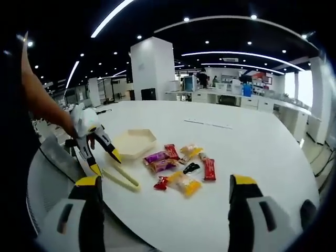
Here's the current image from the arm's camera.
The camera depth at the table at (252, 147) is 0.3 m.
The depth of point (192, 57) is 5.2 m.
Of the two, point (235, 67) and point (244, 88), the farther is point (235, 67).
Point (253, 102) lies at roughly 1.7 m from the camera.
